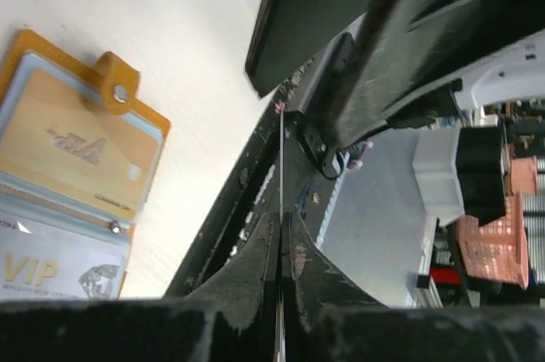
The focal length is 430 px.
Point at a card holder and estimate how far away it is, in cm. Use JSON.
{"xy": [26, 237], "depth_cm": 20.3}
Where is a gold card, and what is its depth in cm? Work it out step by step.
Location: (73, 147)
Edge pixels: (12, 115), (150, 180)
Span in the image = √((150 - 12)² + (180 - 115)²) = 153 px
Actual span ≈ 8.5 cm
Depth = focal length × actual span / span in the image = 430 × 8.5 / 153 = 23.9 cm
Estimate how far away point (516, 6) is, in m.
0.13
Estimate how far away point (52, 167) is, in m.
0.21
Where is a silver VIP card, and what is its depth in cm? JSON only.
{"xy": [11, 259], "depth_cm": 19.7}
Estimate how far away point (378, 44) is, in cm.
11.0
